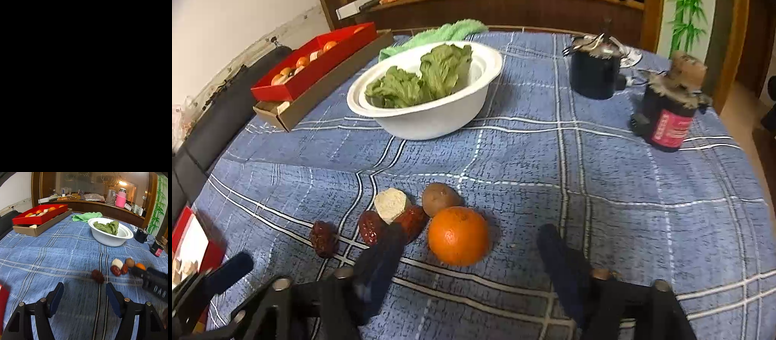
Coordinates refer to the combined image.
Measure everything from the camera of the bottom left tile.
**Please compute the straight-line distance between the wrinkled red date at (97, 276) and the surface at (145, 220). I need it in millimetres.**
The estimated distance from the surface at (145, 220) to the wrinkled red date at (97, 276) is 678 mm.

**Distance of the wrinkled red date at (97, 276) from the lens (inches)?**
The depth of the wrinkled red date at (97, 276) is 5.6 in.

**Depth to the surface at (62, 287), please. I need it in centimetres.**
The surface at (62, 287) is at a depth of 10.2 cm.

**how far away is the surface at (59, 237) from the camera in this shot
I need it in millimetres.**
The surface at (59, 237) lies at roughly 250 mm from the camera.

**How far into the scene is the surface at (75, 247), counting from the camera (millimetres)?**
From where the picture was taken, the surface at (75, 247) is about 218 mm away.

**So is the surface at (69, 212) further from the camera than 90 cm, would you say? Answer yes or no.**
no

